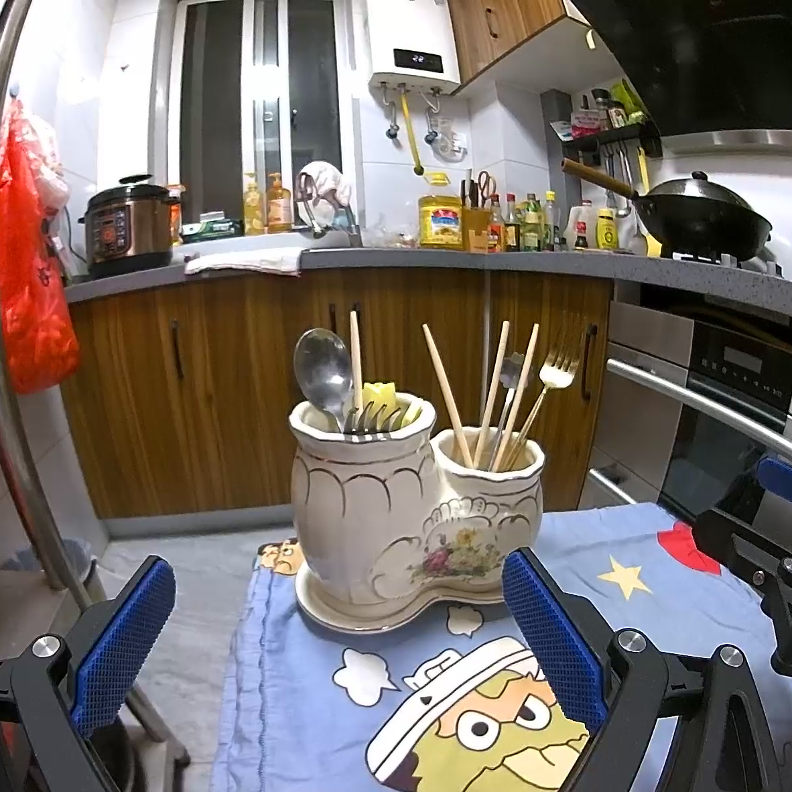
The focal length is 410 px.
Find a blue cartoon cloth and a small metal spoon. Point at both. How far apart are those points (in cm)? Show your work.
Blue cartoon cloth: at (419, 745), depth ≈ 18.5 cm
Small metal spoon: at (323, 358), depth ≈ 25.1 cm
Offset in the image plane ≈ 23.0 cm
Depth offset = 25.1 - 18.5 = 6.6 cm
Total distance = √(offset in the image plane² + depth offset²) = √(23.0² + 6.6²) = 23.9 cm
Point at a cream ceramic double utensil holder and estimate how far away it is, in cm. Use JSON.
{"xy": [397, 527], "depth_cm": 22.4}
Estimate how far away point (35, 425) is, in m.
0.821
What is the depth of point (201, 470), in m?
1.128
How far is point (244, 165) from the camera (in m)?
1.392
